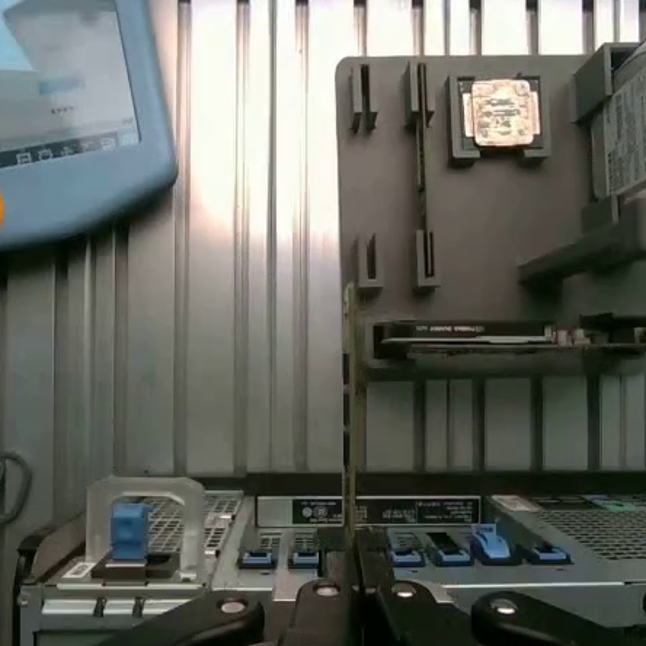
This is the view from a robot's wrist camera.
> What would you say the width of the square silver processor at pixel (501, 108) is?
5.0 centimeters
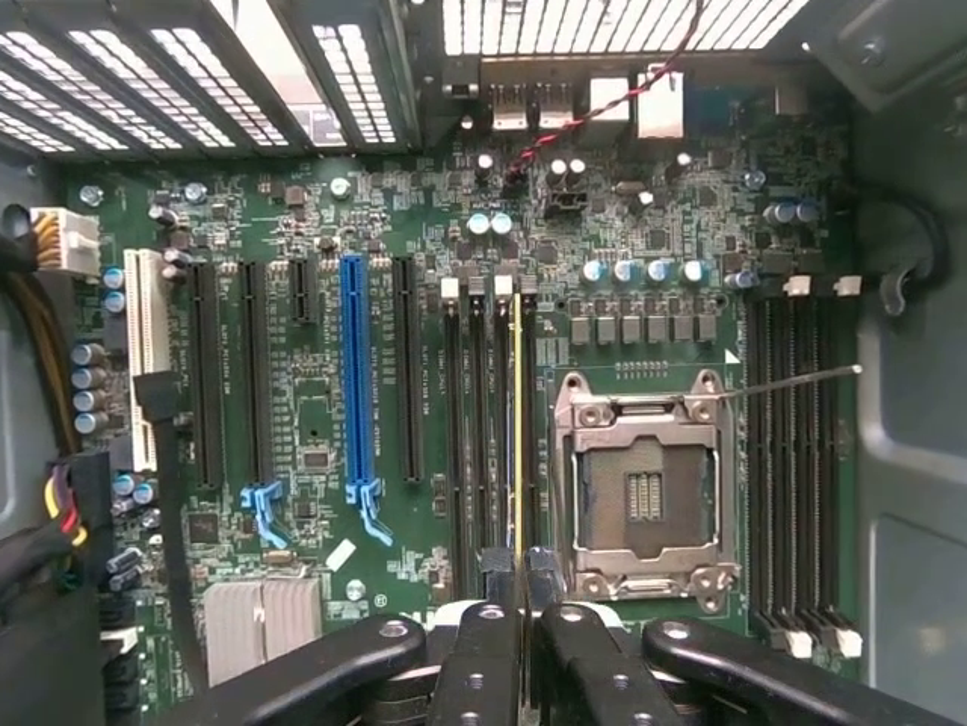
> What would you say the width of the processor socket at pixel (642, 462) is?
7.6 centimeters
